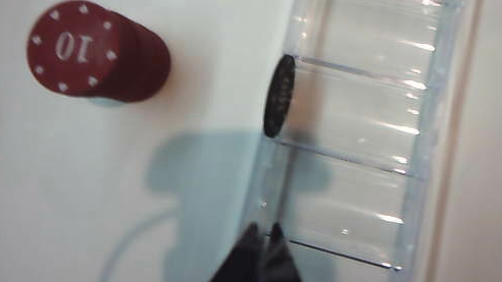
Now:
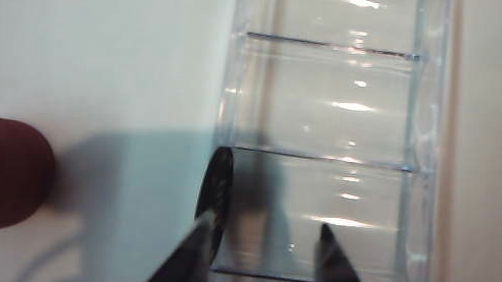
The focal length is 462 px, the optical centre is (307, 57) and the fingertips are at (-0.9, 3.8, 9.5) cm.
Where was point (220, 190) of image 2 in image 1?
[285, 84]
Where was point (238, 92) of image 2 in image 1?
[302, 20]
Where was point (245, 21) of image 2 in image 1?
out of view
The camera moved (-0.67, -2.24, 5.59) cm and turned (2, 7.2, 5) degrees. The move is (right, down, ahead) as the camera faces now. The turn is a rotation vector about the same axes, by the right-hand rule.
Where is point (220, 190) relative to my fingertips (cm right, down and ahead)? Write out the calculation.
In image 1: (285, 84)
Lens distortion: small
Corrected for the turn = (285, 84) rotated by (-2, -7.2, -5) degrees = (229, 105)
Shift in y = 105 - 190 = -85 px
Pixels from centre = 105 - 57 = 48 px
Depth = (focal length · move down - pixels from centre · move ahead) / shift = (462 · (-2.24) - 48 · 5.59) / (-85) = (-1034.88 - 268.32) / (-85) = -1303.2 / (-85) = 15.3 cm
Right of the camera = (x - centre x) · depth / focal length = (220 - 307) · 15.3 / 462 = -2.9 cm
Down from the camera = (y - centre y) · depth / focal length = (190 - 57) · 15.3 / 462 = 4.4 cm
Offset = (right, down, depth) - fingertips = (-2.9, 4.4, 15.3) - (-0.9, 3.8, 9.5) = (-2.0, 0.6, 5.8) cm
Between the fingers? no
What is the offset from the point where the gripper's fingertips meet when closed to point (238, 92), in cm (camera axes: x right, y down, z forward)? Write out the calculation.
In image 1: (302, 20)
Lens distortion: small
Corrected for the turn = (302, 20) rotated by (-2, -7.2, -5) degrees = (241, 39)
Shift in y = 39 - 92 = -53 px
Pixels from centre = 39 - 57 = -18 px
Depth = (focal length · move down - pixels from centre · move ahead) / shift = (462 · (-2.24) - (-18) · 5.59) / (-53) = (-1034.88 - (-100.62)) / (-53) = -934.26 / (-53) = 17.6 cm
Right of the camera = (x - centre x) · depth / focal length = (238 - 307) · 17.6 / 462 = -2.6 cm
Down from the camera = (y - centre y) · depth / focal length = (92 - 57) · 17.6 / 462 = 1.3 cm
Offset = (right, down, depth) - fingertips = (-2.6, 1.3, 17.6) - (-0.9, 3.8, 9.5) = (-1.7, -2.5, 8.1) cm
Between the fingers? no
